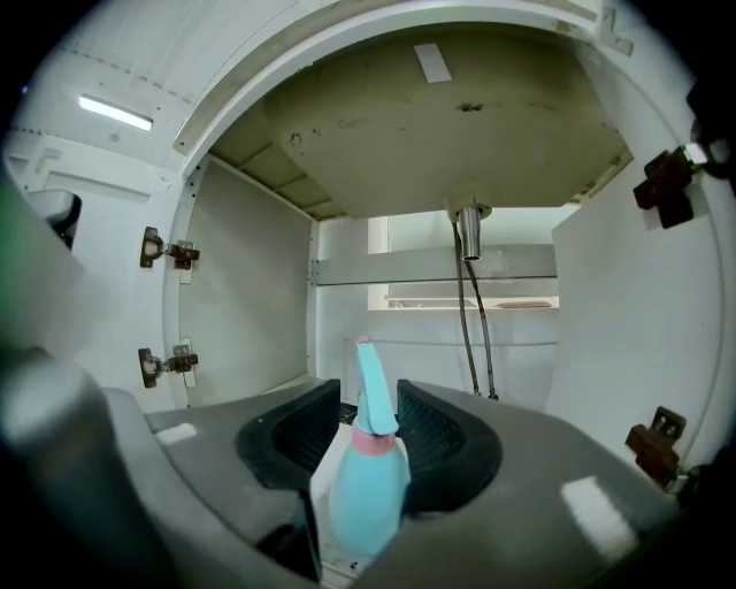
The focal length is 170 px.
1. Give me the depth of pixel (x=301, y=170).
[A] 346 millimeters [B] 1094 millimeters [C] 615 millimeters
[A]
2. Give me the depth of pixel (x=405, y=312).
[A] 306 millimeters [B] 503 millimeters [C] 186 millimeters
[B]
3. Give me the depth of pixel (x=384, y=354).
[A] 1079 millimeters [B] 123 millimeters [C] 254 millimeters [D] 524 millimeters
[D]
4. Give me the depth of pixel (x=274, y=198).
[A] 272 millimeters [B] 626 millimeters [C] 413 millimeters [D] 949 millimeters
[C]
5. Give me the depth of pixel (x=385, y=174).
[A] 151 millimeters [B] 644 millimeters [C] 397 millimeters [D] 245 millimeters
[D]
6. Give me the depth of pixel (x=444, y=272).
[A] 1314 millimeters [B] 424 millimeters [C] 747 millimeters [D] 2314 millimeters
[B]
